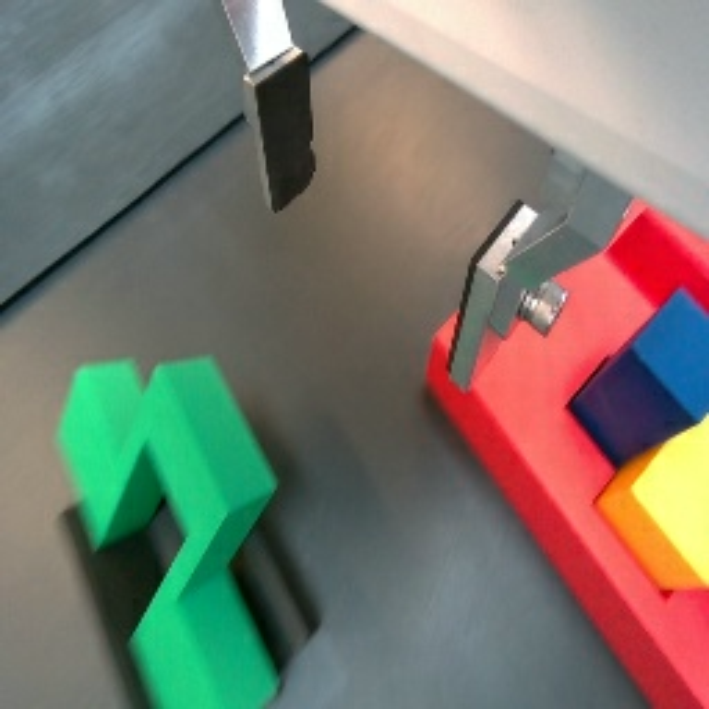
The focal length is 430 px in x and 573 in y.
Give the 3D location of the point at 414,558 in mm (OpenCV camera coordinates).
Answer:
(39, 89, 249)

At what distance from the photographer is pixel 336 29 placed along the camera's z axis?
0.364m

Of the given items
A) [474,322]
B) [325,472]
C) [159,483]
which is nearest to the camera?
[474,322]

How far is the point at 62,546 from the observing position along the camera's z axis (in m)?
0.264

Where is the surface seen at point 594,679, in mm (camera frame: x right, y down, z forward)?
(131, 129, 226)

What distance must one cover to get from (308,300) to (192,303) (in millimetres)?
83

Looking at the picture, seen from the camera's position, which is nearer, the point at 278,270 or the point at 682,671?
the point at 682,671

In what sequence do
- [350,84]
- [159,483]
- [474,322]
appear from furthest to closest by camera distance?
[350,84] > [159,483] > [474,322]

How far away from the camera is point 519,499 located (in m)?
0.237

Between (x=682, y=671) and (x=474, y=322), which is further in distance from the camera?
(x=682, y=671)

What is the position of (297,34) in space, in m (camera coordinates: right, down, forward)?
(-0.040, -0.196, 0.351)

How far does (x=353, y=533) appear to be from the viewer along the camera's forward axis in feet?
0.838

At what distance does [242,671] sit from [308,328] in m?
0.159

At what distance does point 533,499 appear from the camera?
222 mm

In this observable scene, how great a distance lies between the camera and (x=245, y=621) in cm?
21.1

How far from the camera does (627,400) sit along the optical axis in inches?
7.08

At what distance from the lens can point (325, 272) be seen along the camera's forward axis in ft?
1.006

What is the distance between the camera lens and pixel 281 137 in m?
0.144

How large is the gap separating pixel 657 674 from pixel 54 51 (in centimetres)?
44.5

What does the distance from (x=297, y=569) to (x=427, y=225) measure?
0.195 meters

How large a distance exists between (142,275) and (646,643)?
34.0 cm

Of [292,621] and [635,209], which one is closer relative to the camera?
[292,621]

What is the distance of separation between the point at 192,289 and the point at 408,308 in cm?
15.4
